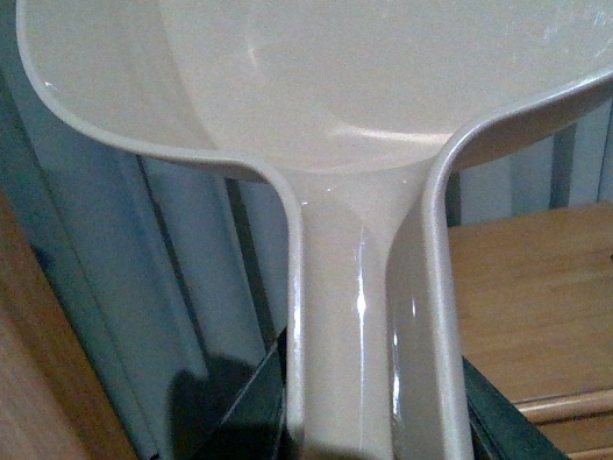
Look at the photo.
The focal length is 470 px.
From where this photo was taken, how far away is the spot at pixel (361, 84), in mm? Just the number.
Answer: 172
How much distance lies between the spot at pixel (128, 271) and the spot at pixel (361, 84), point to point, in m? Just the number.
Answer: 0.733
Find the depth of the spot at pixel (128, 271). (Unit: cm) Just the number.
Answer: 81.4
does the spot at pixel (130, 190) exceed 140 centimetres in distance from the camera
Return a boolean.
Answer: false
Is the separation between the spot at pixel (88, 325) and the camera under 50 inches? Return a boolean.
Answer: true
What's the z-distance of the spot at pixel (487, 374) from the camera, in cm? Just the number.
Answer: 49.2
